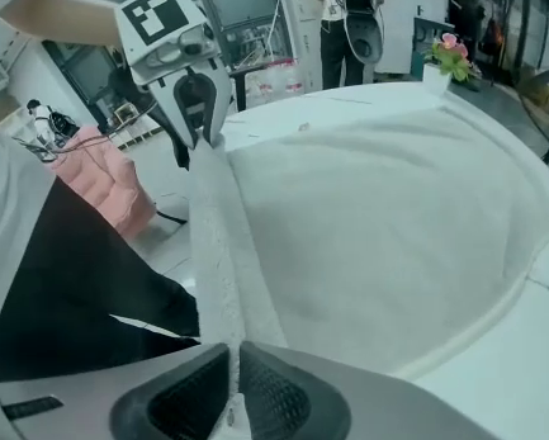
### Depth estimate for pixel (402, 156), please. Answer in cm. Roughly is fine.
25 cm.

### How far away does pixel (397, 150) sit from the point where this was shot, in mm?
259 mm.

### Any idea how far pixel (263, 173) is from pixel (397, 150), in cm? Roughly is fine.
20 cm.

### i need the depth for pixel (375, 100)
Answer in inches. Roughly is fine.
15 in.

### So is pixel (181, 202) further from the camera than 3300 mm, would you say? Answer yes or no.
No.

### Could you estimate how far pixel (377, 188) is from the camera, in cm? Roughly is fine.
22 cm.

